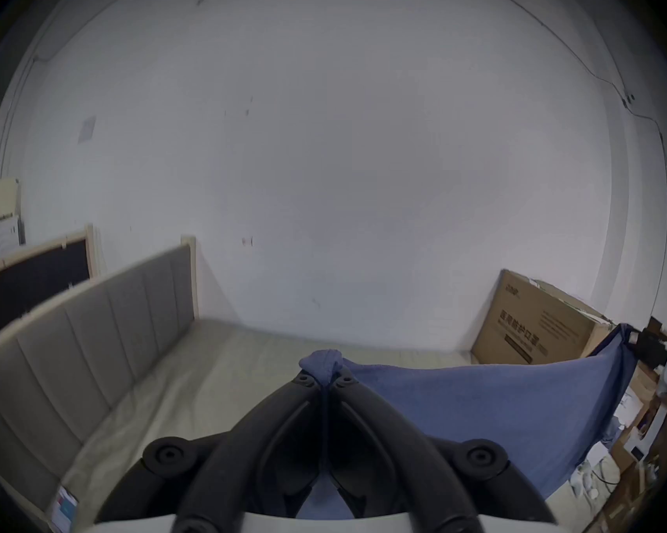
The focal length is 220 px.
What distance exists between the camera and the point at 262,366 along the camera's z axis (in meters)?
0.751

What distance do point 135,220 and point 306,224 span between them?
0.922 metres

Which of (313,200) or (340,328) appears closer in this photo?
(313,200)

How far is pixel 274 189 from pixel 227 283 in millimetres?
474

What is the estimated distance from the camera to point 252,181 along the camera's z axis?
0.824m

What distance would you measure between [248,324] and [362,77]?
4.007 feet

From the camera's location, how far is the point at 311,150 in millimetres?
795

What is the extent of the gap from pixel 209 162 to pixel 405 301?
3.500ft

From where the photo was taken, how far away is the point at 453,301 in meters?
0.982

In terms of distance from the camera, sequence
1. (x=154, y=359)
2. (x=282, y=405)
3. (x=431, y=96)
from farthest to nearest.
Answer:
1. (x=431, y=96)
2. (x=154, y=359)
3. (x=282, y=405)

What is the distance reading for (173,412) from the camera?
17.27 inches

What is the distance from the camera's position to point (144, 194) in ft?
2.641

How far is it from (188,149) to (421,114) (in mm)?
1018

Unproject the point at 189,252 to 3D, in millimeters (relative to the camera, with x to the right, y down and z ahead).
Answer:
(-631, -66, 848)

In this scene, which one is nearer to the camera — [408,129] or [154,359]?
[154,359]

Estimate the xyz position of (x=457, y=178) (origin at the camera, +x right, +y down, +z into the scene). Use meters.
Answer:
(0.535, -0.381, 0.822)

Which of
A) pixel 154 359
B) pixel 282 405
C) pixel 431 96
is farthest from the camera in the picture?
pixel 431 96

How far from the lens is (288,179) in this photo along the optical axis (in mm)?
826

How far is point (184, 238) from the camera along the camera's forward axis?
862 mm

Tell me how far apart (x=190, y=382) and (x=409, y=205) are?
105.1cm

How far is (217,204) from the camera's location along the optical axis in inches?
33.20

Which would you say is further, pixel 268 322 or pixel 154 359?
pixel 268 322

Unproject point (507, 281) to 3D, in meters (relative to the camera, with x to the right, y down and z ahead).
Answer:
(0.877, 0.073, 0.899)
